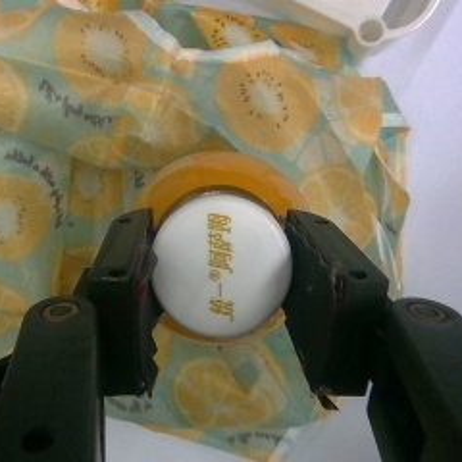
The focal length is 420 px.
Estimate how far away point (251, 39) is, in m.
0.20
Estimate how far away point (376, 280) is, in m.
0.07
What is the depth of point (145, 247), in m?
0.09
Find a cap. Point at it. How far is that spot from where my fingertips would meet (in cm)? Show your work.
Where the fingertips would meet: at (216, 259), depth: about 11.4 cm
Cap: at (222, 276), depth: about 9.3 cm
Ahead = object depth - fingertip depth = 9.3 - 11.4 = -2.1 cm
Right of the fingertips: about 0.0 cm
Down from the fingertips: about 0.2 cm
Straight-line distance = sqrt(ahead^2 + right^2 + down^2) = sqrt((-2.1)^2 + 0.0^2 + 0.2^2) = 2.1 cm
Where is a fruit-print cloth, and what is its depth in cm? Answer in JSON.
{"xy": [52, 99], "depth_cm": 18.9}
